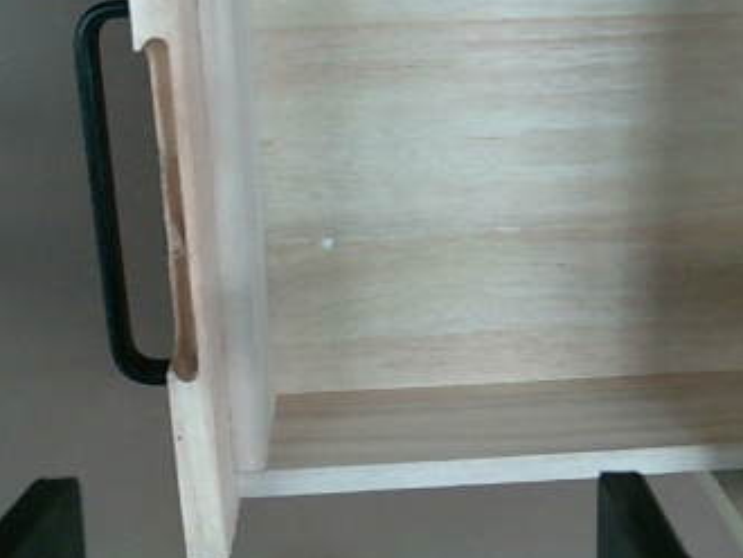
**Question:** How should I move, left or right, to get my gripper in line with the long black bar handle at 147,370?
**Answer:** Left

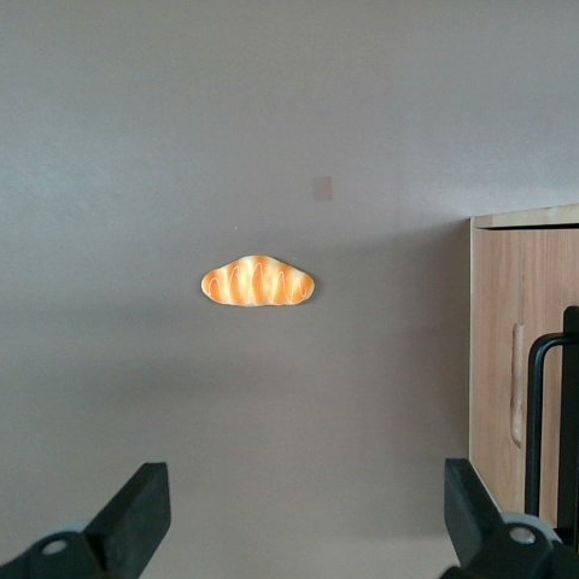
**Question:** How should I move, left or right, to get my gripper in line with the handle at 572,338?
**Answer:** Right

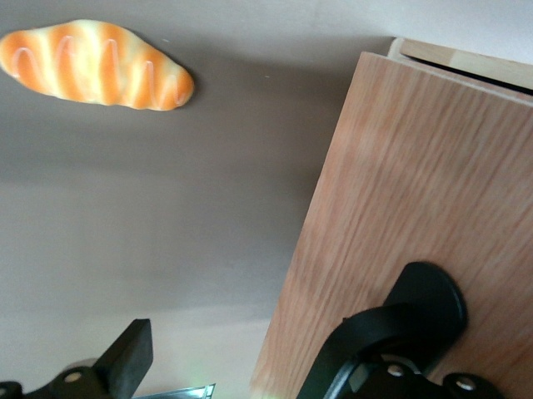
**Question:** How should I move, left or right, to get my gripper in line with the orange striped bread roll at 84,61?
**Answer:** Left

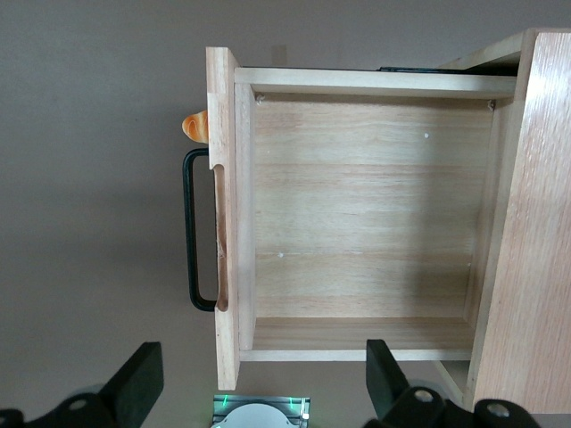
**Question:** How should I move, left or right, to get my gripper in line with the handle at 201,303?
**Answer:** Left

